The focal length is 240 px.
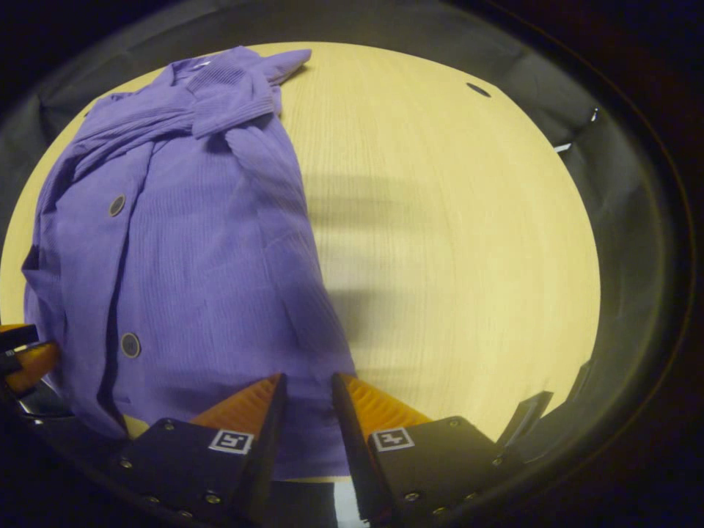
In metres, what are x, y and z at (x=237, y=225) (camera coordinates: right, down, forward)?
(-0.068, -0.029, 0.135)

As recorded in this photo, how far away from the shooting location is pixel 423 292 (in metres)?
0.157

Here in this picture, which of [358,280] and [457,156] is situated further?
[457,156]

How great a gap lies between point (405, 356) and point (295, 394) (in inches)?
2.91

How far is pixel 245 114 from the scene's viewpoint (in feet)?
0.432

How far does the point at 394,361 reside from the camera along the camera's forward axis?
0.141 metres

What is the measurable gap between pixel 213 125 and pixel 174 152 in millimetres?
55

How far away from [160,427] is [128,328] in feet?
0.348

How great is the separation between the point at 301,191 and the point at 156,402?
19.1cm

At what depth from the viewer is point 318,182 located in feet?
0.553

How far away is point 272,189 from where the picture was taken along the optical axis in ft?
0.450

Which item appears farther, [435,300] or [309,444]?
[435,300]

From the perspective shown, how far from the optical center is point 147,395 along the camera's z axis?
0.093 metres

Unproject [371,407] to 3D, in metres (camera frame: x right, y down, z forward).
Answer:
(0.012, 0.073, 0.092)

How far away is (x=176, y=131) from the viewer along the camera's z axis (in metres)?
0.139

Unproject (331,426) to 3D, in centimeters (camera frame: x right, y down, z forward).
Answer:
(-0.7, 10.9, 11.3)

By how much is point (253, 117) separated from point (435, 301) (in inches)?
7.72

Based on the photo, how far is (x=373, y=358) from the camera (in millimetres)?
140

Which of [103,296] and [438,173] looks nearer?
[103,296]

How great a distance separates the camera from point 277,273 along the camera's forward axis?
0.128 metres

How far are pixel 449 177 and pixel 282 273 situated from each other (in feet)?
0.553
